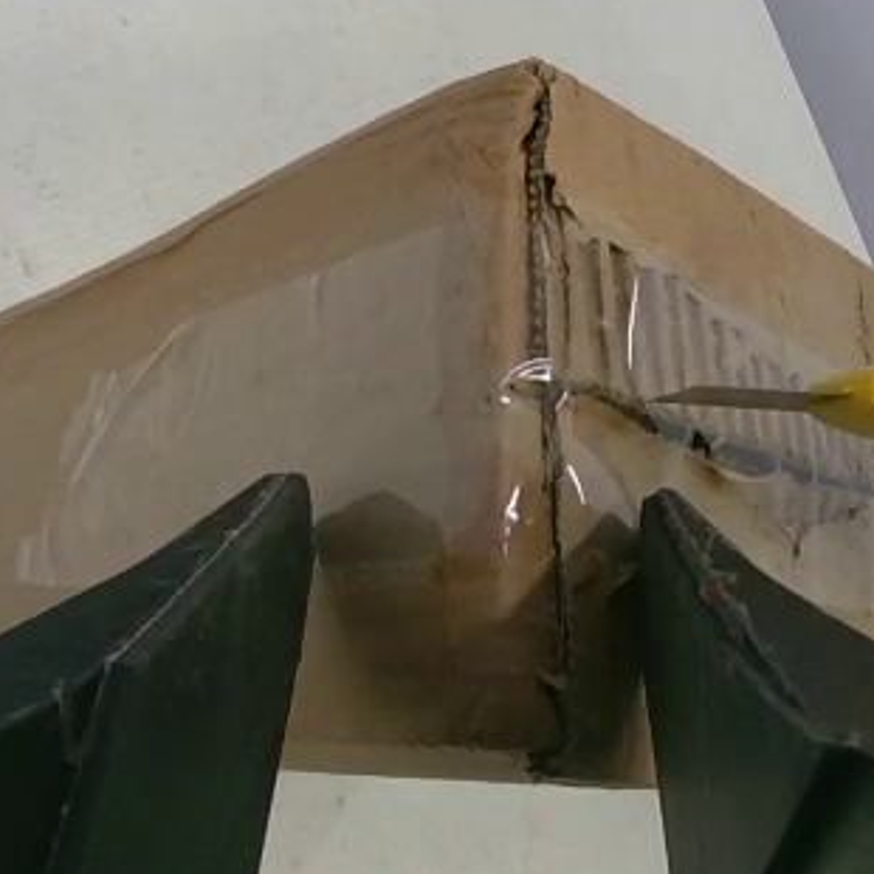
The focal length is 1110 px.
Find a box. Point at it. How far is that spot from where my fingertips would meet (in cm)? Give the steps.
Where the fingertips would meet: at (467, 509), depth ≈ 14.9 cm
Box: at (438, 319), depth ≈ 14.7 cm
Ahead = object depth − fingertip depth = 14.7 − 14.9 = -0.2 cm
Right of the fingertips ≈ -0.4 cm
Down from the fingertips ≈ -2.5 cm
Total distance = √(ahead² + right² + down²) = √((-0.2)² + (-0.4)² + (-2.5)²) = 2.5 cm
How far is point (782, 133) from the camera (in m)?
0.74
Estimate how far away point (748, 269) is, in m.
0.18
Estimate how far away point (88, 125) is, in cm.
35.0
